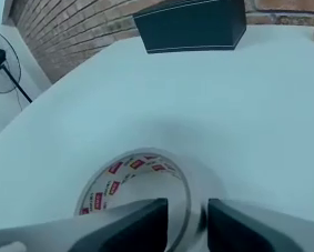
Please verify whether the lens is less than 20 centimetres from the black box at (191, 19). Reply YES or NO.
NO
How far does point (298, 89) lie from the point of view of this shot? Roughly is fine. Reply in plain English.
Looking through the camera, point (298, 89) is about 15 centimetres away.
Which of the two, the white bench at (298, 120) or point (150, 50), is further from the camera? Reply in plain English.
Between the white bench at (298, 120) and point (150, 50), the object deeper in the scene is point (150, 50).
